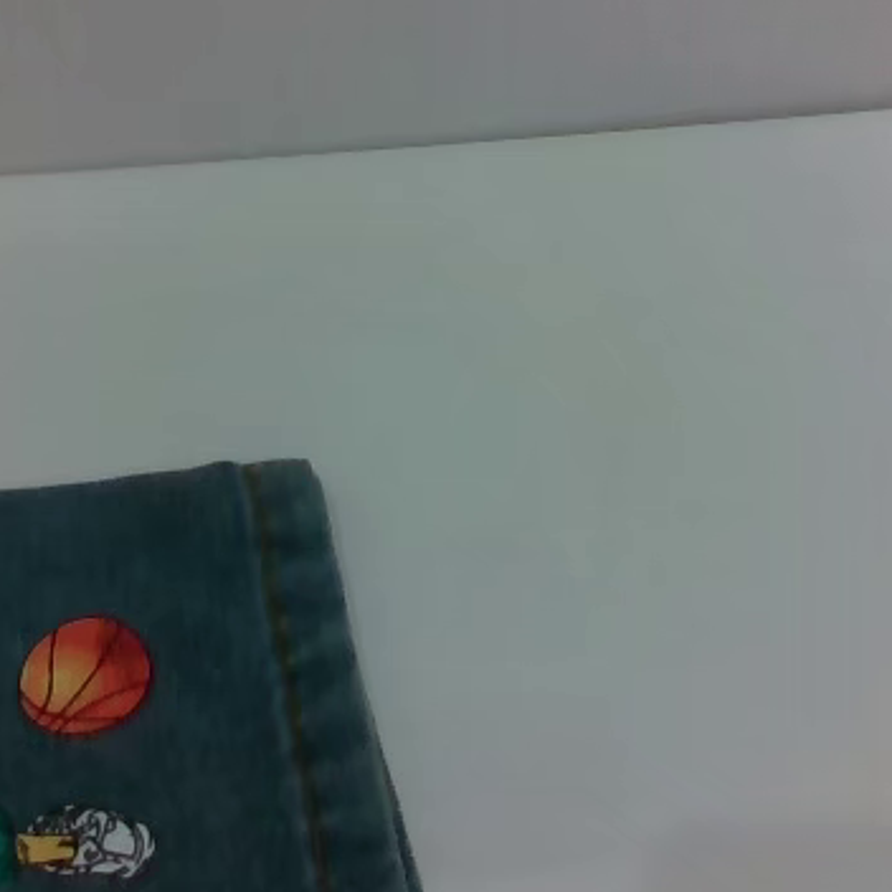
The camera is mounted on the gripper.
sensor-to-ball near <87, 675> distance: 327 millimeters.
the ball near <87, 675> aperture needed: 28 millimeters.
